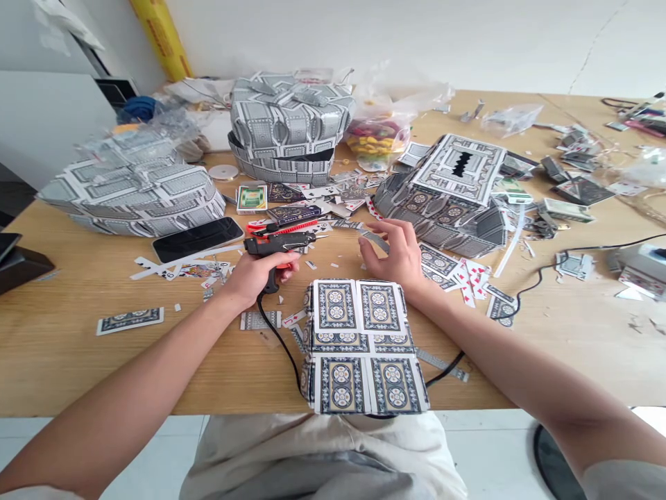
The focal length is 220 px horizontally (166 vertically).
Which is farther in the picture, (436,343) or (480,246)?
(480,246)

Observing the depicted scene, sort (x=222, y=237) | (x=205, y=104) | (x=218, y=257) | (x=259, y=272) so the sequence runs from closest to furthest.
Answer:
(x=259, y=272), (x=218, y=257), (x=222, y=237), (x=205, y=104)

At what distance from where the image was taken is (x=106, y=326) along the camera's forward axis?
279 mm

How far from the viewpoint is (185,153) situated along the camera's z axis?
1.565 ft

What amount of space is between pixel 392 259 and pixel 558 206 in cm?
48.8

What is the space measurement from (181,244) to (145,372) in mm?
284

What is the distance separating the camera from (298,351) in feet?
0.968

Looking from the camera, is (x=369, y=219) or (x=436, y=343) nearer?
(x=436, y=343)

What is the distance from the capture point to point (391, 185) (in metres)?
0.448

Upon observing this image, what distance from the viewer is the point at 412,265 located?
320mm

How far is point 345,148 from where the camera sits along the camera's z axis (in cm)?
55.3

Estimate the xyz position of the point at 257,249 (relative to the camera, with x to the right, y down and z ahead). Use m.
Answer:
(-0.103, -0.001, 0.285)

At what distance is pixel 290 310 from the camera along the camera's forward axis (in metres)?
0.332

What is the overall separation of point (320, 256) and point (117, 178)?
35.9cm

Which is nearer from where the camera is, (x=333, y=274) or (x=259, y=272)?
(x=259, y=272)

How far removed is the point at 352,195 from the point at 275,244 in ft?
0.819

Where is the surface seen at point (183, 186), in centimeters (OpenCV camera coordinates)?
(-23.1, -12.9, 31.1)

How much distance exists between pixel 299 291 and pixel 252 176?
363mm

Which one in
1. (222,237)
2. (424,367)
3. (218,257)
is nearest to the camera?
(424,367)

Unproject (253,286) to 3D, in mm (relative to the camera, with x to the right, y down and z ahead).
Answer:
(-102, 62, 271)

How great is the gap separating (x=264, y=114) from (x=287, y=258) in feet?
0.981

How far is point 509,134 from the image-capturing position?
722mm

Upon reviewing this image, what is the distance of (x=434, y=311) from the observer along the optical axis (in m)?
0.325
